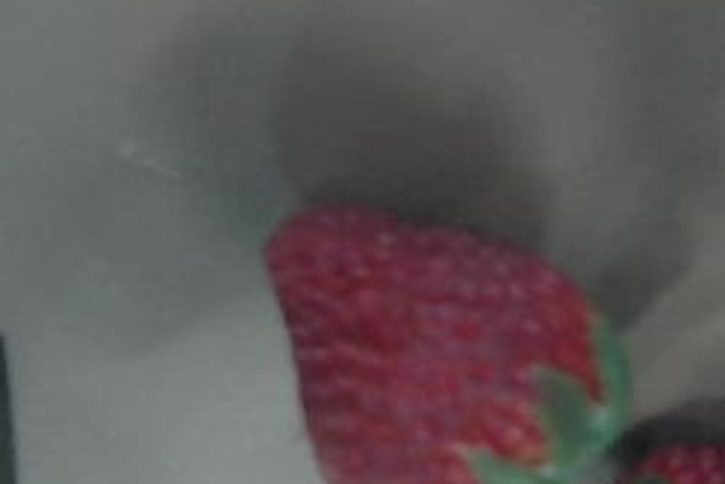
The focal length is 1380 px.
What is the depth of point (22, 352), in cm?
16.4
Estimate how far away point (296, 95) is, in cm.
13.5
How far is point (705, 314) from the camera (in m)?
0.146
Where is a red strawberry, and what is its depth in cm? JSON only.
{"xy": [464, 376], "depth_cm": 12.4}
